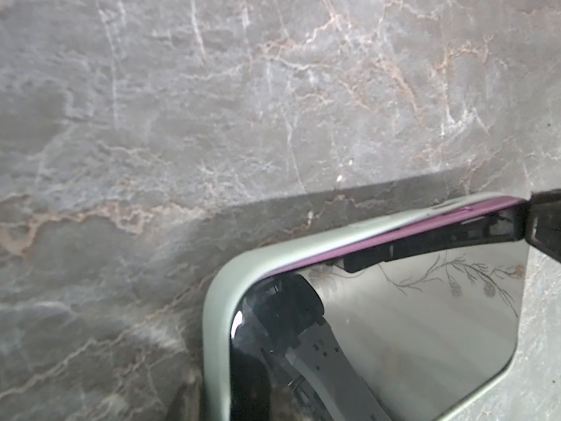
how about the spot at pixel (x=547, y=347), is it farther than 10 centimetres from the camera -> Yes
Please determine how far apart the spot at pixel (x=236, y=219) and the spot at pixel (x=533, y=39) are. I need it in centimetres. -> 18.4
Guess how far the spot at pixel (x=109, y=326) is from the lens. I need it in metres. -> 0.085
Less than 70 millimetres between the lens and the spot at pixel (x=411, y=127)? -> No
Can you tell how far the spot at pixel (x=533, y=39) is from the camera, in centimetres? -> 20.2
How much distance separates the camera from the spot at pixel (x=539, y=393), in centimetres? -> 24.1
